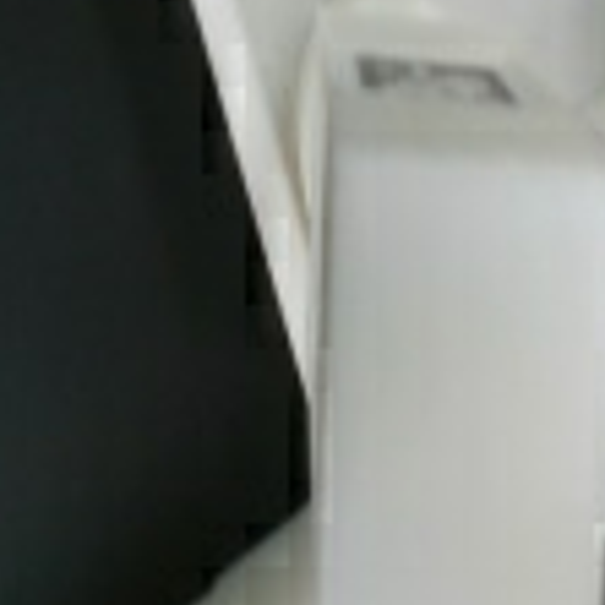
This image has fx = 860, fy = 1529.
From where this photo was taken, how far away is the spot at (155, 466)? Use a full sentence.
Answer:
The range from the camera to the spot at (155, 466) is 19.4 centimetres.
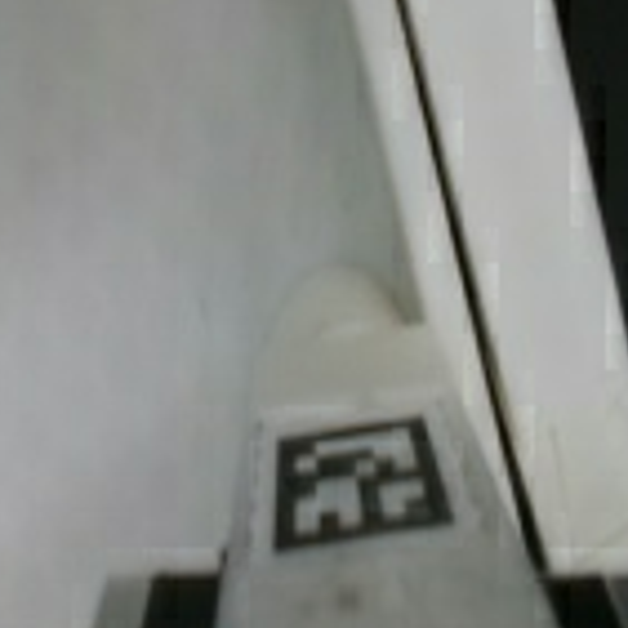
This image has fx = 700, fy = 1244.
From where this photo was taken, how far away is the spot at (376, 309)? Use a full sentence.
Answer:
The range from the camera to the spot at (376, 309) is 13.8 centimetres.
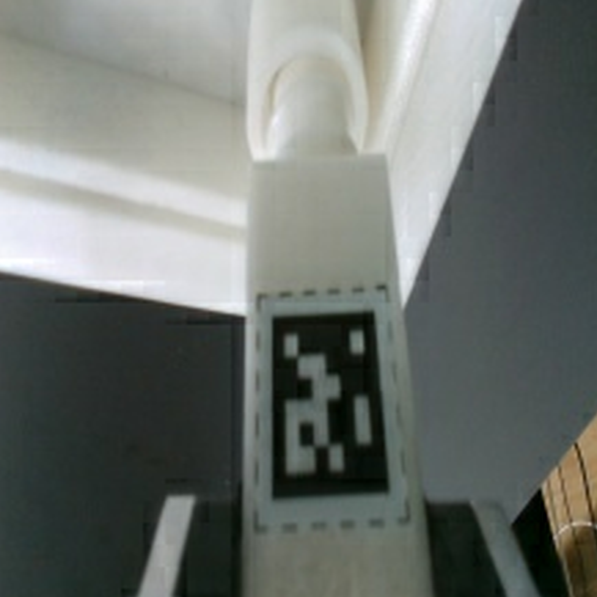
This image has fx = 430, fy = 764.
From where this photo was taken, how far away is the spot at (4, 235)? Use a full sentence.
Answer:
The range from the camera to the spot at (4, 235) is 13.1 centimetres.
